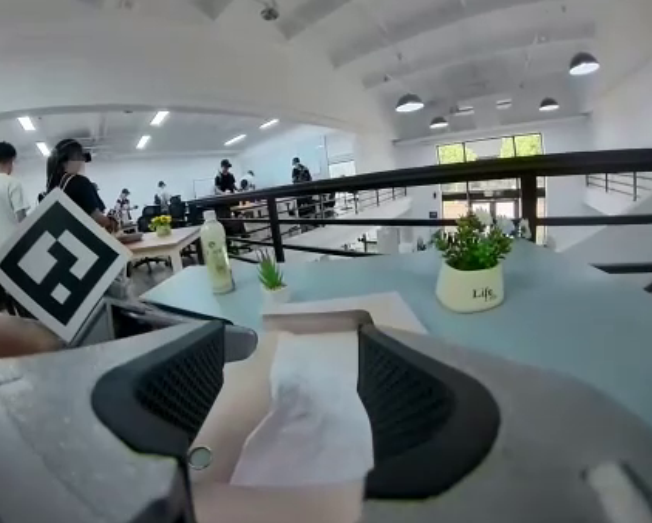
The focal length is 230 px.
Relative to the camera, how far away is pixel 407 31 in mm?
2931

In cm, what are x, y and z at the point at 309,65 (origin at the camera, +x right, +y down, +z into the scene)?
(-19.9, -373.5, 356.7)

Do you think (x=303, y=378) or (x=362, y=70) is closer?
(x=303, y=378)

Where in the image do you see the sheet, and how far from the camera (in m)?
(308,403), 0.268 m

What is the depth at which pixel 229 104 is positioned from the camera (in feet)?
8.430

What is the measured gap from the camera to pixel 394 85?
189.41 inches

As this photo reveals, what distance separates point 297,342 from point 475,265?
337 mm

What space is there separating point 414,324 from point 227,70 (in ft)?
12.329

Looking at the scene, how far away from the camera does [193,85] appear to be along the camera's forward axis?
2.137 m

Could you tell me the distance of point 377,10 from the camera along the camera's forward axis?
248.2 centimetres

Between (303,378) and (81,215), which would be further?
(303,378)

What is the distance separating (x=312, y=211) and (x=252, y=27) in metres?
3.496

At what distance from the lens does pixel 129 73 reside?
151.8 centimetres

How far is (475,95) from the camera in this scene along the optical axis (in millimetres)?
4407

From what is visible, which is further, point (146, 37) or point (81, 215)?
point (146, 37)

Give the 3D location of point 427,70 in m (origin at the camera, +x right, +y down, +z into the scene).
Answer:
(2.395, -4.000, 3.984)

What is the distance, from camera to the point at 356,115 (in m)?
4.818

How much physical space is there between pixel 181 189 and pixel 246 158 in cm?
190.2
